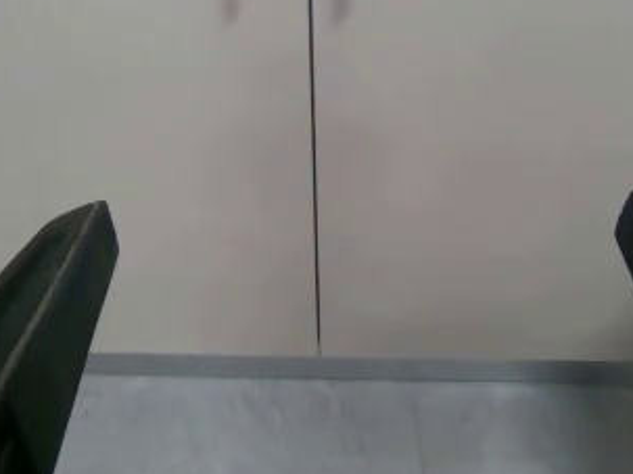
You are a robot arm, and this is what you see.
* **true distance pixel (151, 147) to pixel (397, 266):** 10 inches
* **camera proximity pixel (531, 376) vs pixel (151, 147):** pixel (151, 147)
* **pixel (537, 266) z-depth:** 25 inches
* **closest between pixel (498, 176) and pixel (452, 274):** pixel (498, 176)
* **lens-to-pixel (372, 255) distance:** 25 inches
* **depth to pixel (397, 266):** 25 inches
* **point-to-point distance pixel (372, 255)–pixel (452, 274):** 3 inches
